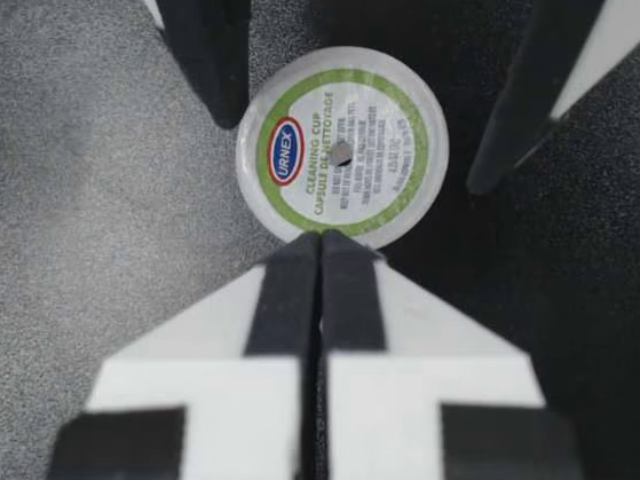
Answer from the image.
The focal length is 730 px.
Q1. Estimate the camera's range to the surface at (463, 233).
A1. Around 20.4 cm

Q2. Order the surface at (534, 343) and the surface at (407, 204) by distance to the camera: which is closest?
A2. The surface at (407, 204)

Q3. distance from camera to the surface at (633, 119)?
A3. Around 20.4 cm

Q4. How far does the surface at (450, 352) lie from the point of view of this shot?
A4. Around 7.2 cm

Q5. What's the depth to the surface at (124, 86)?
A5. Around 22.6 cm

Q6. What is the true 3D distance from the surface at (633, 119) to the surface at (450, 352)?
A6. Around 15.8 cm

